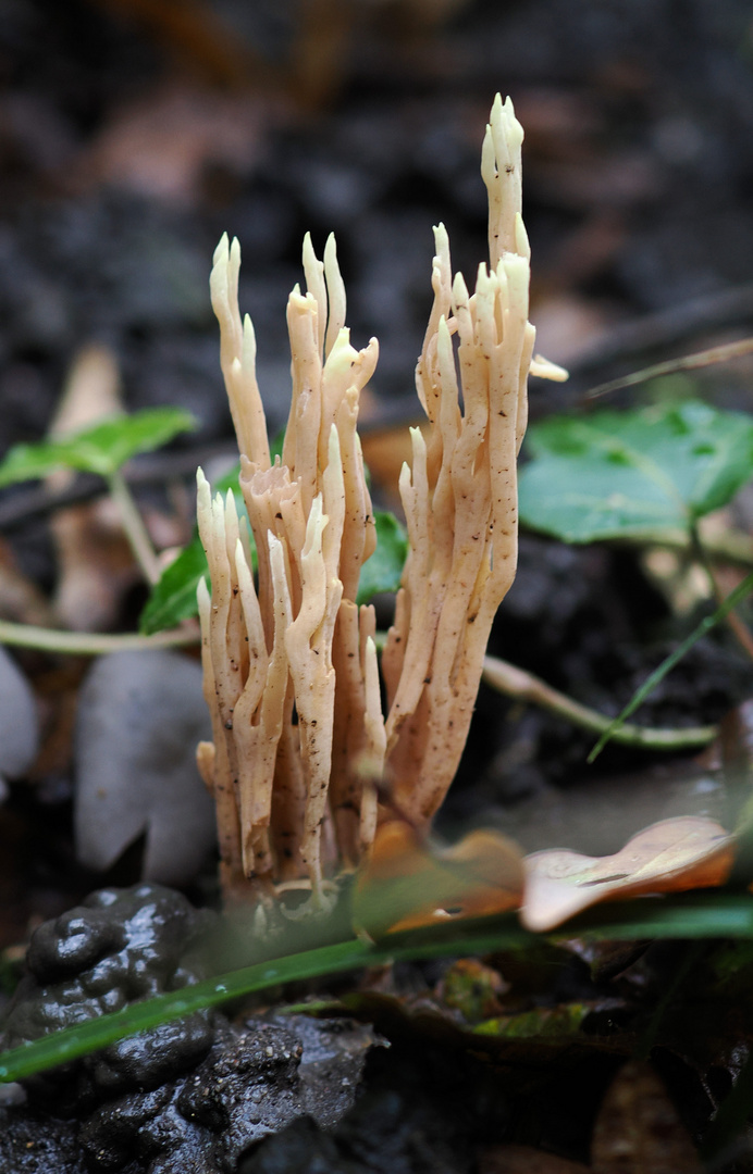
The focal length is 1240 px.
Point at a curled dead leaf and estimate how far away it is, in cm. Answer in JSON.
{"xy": [626, 870], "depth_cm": 10.4}
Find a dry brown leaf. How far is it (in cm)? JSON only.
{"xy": [93, 520], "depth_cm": 19.8}
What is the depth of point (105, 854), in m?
0.139
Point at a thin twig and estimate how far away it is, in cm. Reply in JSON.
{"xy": [585, 715], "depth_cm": 15.3}
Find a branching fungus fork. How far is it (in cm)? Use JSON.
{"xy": [326, 537], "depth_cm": 11.4}
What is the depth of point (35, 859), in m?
0.149
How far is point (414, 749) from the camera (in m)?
0.128
